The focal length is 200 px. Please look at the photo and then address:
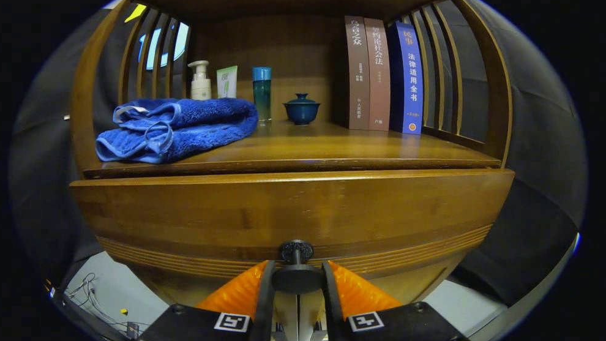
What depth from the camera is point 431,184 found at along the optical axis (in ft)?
0.44

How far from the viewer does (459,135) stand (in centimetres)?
25.2

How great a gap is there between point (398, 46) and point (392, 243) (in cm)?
37.2

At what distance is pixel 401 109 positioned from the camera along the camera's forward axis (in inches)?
12.38

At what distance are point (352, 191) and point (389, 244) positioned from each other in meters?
0.07

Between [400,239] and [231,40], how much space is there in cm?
58.5

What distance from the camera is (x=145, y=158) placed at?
145mm

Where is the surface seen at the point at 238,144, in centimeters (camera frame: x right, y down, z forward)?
(-7.0, -3.3, 21.1)

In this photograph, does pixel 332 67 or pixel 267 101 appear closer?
pixel 267 101

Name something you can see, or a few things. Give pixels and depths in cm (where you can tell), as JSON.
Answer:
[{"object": "dark round knob", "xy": [297, 266]}, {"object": "countertop", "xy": [332, 150], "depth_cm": 17.4}, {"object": "dark blue lidded bowl", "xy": [302, 109], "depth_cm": 35.4}, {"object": "folded blue towel", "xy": [177, 128]}, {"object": "pump bottle", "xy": [200, 81], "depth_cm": 34.7}, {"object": "teal cup", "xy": [262, 92], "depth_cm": 36.8}]

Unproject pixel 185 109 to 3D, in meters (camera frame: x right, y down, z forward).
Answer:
(-0.113, -0.070, 0.164)

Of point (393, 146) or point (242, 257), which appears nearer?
point (242, 257)

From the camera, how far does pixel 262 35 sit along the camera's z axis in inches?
15.45

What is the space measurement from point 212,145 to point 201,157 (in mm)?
32

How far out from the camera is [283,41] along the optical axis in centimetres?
40.4

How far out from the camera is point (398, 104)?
320 millimetres

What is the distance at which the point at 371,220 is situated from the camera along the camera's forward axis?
14.1 centimetres

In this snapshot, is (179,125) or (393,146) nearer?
(179,125)
